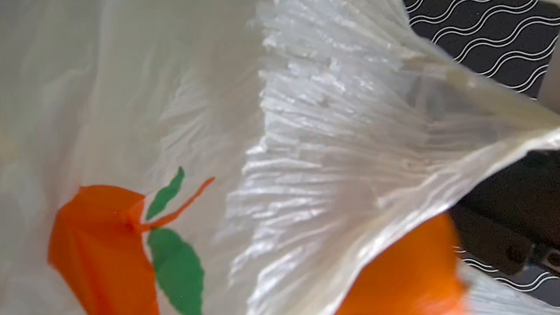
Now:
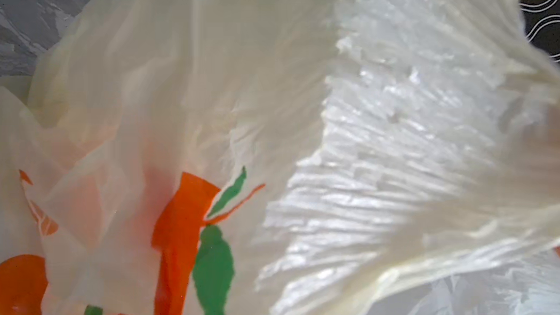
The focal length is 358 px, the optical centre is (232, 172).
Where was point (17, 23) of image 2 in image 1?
out of view
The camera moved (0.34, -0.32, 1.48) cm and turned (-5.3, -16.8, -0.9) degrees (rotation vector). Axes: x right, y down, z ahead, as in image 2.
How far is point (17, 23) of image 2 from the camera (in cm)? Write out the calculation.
In image 1: out of view, so can't triangulate
Depth by eye: about 23.9 cm
